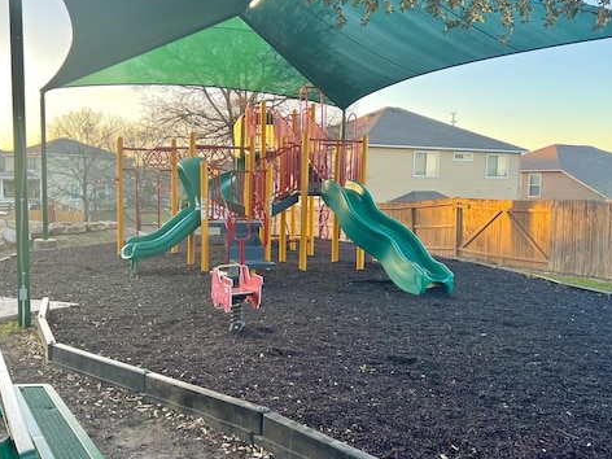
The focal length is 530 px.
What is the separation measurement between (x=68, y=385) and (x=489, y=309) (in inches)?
200

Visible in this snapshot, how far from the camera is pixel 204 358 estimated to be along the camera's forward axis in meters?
4.56

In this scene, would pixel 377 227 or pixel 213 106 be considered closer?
pixel 377 227

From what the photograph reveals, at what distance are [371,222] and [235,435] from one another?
6430mm

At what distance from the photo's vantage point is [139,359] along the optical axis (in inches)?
179

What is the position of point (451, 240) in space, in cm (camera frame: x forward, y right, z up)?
(1630, 434, -34)

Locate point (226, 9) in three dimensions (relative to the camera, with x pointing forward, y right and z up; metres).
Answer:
(9.36, -1.41, 3.86)

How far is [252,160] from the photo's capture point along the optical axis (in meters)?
9.94

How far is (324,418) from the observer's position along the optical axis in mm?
3393

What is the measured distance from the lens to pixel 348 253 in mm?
12720

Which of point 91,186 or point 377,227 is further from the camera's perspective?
point 91,186

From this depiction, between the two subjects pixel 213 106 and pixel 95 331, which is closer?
pixel 95 331

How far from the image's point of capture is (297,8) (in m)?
9.41

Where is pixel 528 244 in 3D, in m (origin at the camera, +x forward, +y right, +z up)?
(13.71, 5.51, -0.38)

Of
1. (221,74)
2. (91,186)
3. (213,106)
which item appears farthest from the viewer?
(91,186)

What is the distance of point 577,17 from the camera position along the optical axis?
7.41 metres

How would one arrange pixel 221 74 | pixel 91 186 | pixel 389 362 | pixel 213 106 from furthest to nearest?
pixel 91 186 → pixel 213 106 → pixel 221 74 → pixel 389 362

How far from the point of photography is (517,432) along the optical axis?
3.27m

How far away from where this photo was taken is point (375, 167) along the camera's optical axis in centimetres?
2544

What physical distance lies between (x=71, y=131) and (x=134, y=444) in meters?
30.9

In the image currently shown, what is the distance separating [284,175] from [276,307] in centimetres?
458

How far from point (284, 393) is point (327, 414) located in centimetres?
44

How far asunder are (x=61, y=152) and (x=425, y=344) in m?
31.0
